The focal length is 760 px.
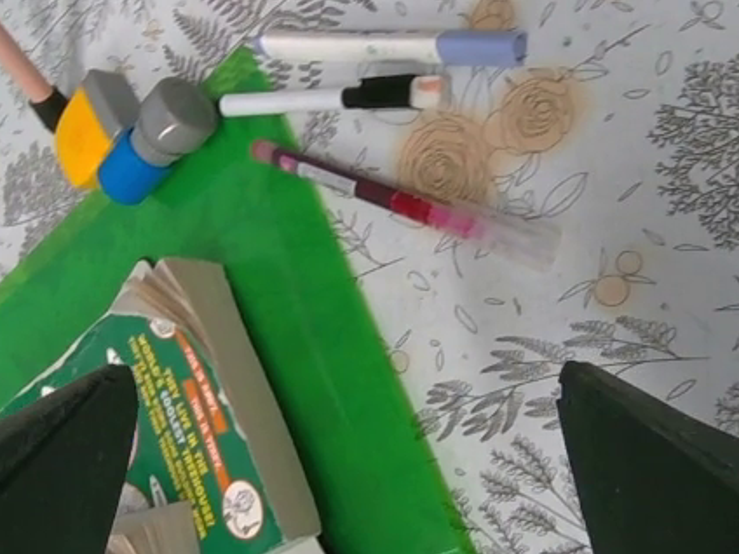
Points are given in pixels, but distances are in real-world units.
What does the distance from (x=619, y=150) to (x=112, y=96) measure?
0.25m

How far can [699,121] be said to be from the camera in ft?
0.78

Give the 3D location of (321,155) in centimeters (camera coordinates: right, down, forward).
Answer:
(-2.1, -5.1, 32.1)

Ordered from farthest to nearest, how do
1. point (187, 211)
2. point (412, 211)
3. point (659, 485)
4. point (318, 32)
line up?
1. point (187, 211)
2. point (318, 32)
3. point (412, 211)
4. point (659, 485)

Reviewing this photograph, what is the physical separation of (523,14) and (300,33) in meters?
0.09

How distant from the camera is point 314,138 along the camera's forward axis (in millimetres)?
324

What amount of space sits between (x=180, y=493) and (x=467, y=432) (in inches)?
5.06

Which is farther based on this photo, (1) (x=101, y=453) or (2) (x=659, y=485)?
(1) (x=101, y=453)

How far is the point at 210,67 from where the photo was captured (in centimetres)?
35.8

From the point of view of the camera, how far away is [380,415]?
30.7cm

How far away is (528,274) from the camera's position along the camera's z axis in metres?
0.27

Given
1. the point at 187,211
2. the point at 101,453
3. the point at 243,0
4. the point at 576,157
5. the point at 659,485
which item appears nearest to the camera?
the point at 659,485

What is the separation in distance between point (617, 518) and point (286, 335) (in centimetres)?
23.0

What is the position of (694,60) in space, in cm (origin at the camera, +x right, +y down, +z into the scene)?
(10.2, -6.8, 23.9)

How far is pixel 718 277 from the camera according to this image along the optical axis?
23.7 centimetres

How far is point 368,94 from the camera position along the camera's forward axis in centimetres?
29.2

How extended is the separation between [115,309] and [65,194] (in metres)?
0.12

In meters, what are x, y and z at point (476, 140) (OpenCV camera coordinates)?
(0.040, -0.051, 0.282)

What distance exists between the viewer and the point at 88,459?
0.395 ft

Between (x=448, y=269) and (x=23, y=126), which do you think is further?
(x=23, y=126)

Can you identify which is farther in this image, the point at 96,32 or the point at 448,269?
the point at 96,32

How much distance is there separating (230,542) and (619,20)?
24.3 centimetres

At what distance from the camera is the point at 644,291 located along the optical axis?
0.25 meters
